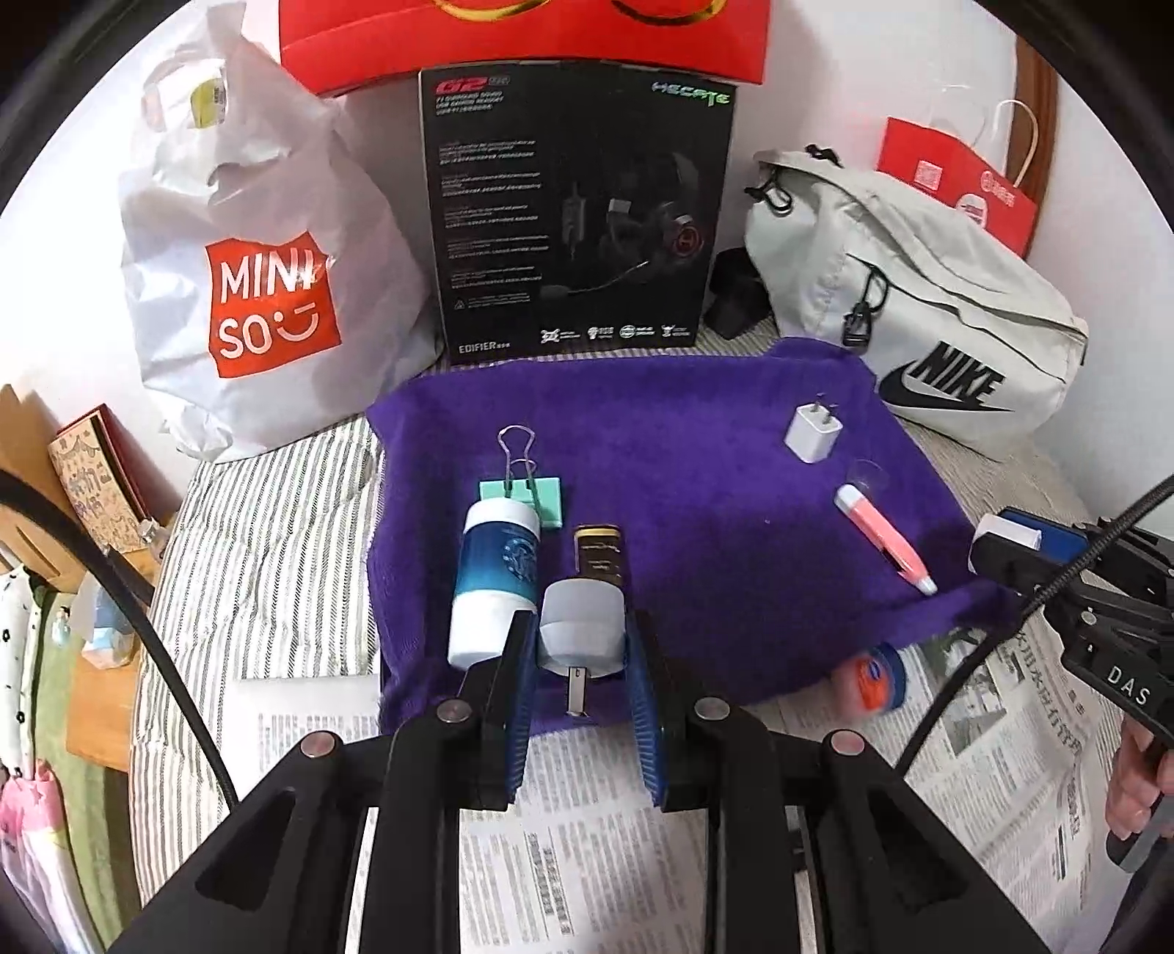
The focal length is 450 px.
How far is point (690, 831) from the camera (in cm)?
14.8
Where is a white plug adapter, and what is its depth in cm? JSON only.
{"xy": [582, 633], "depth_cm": 10.7}
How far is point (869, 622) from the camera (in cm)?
16.8
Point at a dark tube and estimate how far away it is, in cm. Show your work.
Location: (600, 555)
Endpoints: (576, 557), (624, 557)
Size in the image = 624 − 576 = 48 px
Physical size ≈ 2.3 cm
Distance = focal length × physical size / size in the image = 450 × 2.3 / 48 = 21.6 cm
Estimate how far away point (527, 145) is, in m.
0.21
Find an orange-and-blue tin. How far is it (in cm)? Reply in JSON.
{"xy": [877, 676], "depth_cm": 16.8}
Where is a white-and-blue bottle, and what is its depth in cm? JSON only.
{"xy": [494, 580], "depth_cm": 17.8}
